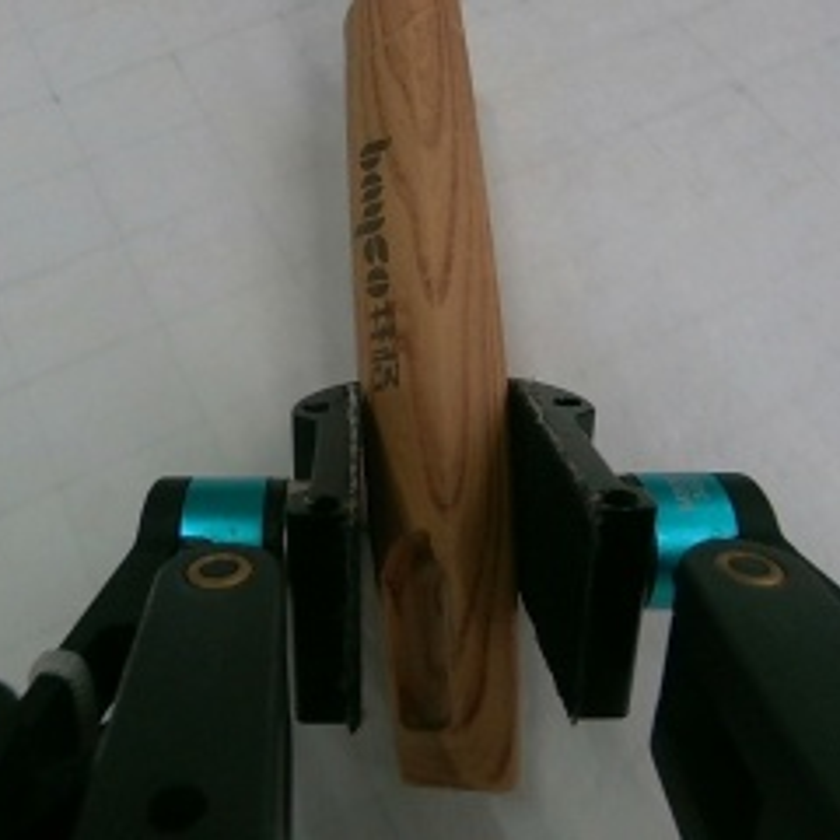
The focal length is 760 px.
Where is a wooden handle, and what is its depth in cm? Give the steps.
Location: (425, 309)
Endpoints: (364, 400), (504, 390)
Size in pixels = √((504 − 364)² + (400 − 390)²) = 140 px
True size ≈ 1.7 cm
Depth = focal length × true size ÷ size in pixels = 760 × 1.7 ÷ 140 = 9.2 cm
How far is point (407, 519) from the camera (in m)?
0.087
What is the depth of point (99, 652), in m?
0.066
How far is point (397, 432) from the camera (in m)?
0.090
